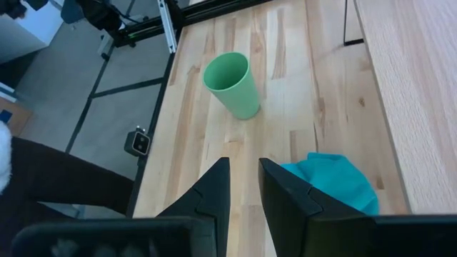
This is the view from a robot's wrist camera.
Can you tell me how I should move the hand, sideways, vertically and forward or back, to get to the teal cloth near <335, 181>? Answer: Go 13.9 cm to the right, 12.6 cm down and 17.6 cm forward.
